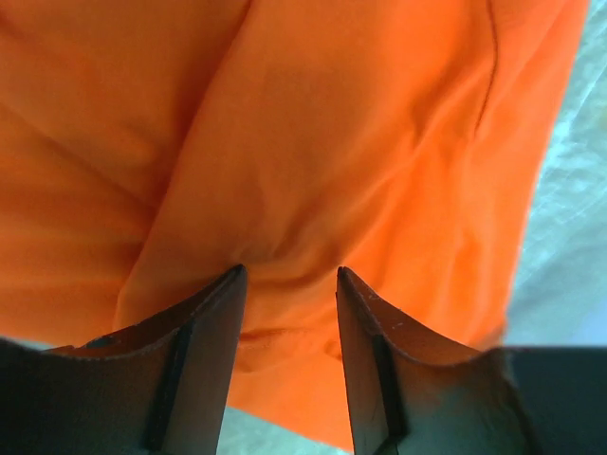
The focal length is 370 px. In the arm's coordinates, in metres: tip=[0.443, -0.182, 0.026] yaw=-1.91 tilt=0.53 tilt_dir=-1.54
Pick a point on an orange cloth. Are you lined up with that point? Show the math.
Orange cloth: at (186, 139)
Where the gripper would land: (280, 264)
Error right in the picture ≈ -0.025 m
Error up in the picture ≈ 0.059 m
Picture right, in the arm's axes = (cos(yaw), sin(yaw)) = (cos(-1.91), sin(-1.91)) = (-0.333, -0.943)
Picture up, in the arm's axes = (-sin(yaw), cos(yaw)) = (0.943, -0.333)
Move = error right × picture right + error up × picture up = -0.025 × (-0.333, -0.943) + 0.059 × (0.943, -0.333) = (0.064, 0.004) m
Target = tip + move = (0.443, -0.182) + (0.064, 0.004) = (0.507, -0.178) m
Distance to move = √(0.064² + 0.004²) = 0.064 m
Lined up (within 0.02 m)? 0.064 ≥ 0.02, so no
